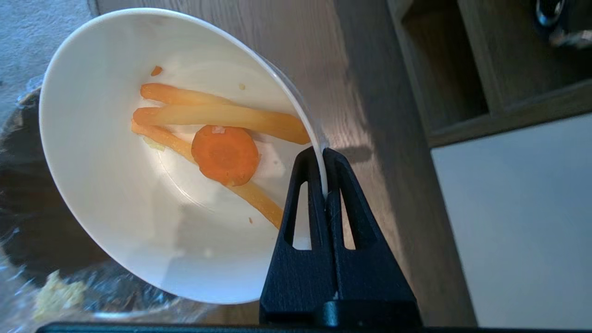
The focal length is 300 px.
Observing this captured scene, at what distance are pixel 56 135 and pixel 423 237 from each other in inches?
21.22

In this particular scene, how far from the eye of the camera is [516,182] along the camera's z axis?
0.28 metres

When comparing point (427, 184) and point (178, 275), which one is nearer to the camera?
point (178, 275)

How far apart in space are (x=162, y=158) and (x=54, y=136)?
5.0cm

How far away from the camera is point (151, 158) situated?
159mm

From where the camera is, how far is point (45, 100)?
0.360 ft

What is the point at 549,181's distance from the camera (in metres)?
0.24

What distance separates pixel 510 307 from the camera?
0.34 metres

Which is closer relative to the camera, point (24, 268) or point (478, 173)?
point (24, 268)

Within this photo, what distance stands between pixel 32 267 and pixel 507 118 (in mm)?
405

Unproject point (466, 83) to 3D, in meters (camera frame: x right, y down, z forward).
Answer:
(0.226, -0.114, 0.396)

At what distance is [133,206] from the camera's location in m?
0.15

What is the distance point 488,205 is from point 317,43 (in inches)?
15.49

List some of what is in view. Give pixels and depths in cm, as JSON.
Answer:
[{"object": "dish", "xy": [138, 157], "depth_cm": 15.5}, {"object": "scraps", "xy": [218, 138], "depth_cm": 13.7}]

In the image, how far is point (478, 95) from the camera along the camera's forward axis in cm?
39.1

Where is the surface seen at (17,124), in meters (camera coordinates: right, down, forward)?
(-0.212, -0.033, 0.223)

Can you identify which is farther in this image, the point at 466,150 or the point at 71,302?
the point at 466,150

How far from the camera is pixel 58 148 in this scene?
12.2 cm
